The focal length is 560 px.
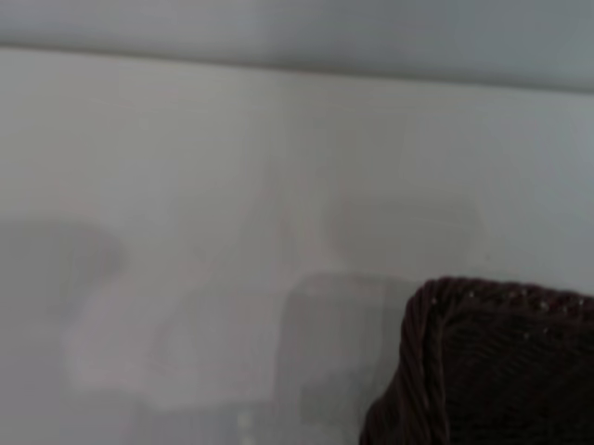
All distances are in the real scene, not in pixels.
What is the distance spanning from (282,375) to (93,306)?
12.6 cm

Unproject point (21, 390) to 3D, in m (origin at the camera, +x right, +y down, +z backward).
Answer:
(-0.154, 0.095, -0.327)

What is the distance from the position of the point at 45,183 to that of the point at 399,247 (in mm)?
256

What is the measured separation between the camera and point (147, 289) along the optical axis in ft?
1.18

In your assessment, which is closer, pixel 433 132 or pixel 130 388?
pixel 130 388

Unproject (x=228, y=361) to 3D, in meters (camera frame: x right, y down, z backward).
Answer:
(-0.037, 0.082, -0.339)

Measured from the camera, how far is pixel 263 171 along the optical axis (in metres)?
0.41

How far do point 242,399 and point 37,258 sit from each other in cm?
16.4

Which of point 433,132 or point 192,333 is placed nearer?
point 192,333

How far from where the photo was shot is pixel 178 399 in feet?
1.08

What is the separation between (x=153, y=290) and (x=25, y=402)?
0.09 m

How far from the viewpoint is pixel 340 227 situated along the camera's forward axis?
1.325 ft

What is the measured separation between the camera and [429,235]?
42.0 centimetres

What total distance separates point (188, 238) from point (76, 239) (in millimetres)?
75

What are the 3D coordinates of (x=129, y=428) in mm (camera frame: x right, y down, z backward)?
(-90, 115, -320)

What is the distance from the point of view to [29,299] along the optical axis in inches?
14.03

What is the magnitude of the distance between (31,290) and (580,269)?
1.251 ft

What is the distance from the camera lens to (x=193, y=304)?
35.4 cm

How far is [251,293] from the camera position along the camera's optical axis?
36.2 cm

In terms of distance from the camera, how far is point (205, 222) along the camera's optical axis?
389 millimetres
